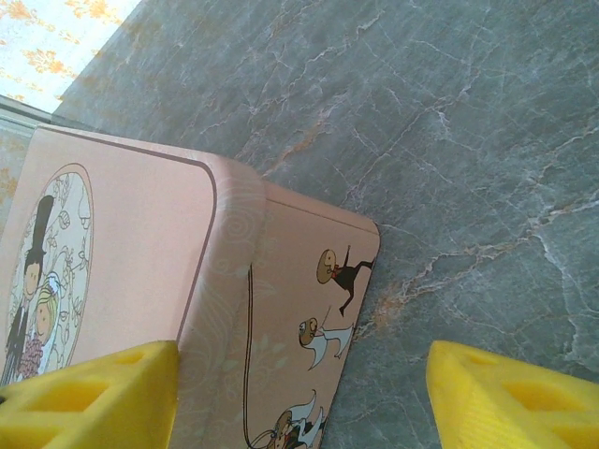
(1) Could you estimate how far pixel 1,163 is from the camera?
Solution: 57.6cm
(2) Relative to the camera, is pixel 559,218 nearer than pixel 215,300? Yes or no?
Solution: no
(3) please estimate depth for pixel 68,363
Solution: 14.1cm
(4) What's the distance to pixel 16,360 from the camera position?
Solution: 18.3cm
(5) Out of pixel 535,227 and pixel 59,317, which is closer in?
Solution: pixel 535,227
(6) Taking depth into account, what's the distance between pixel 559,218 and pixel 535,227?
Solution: 0.7cm
